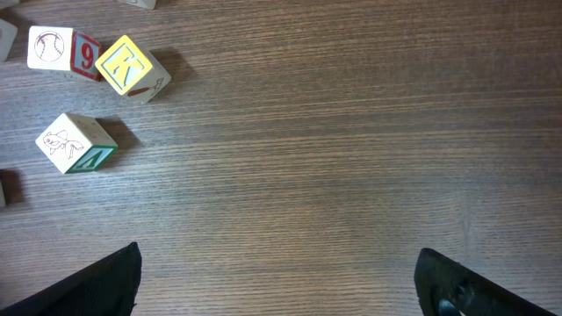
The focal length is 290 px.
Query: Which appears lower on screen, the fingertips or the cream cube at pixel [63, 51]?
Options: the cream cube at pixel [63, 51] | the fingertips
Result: the fingertips
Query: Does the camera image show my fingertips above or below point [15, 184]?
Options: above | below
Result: below
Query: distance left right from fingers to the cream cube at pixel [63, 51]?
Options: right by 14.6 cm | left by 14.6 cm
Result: left by 14.6 cm
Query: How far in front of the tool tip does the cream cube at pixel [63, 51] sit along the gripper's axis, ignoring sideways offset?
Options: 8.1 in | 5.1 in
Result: 5.1 in
